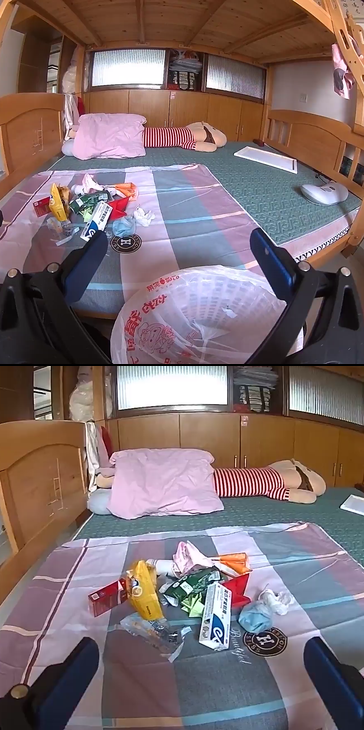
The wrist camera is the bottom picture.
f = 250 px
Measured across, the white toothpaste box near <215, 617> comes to 5.2 cm.
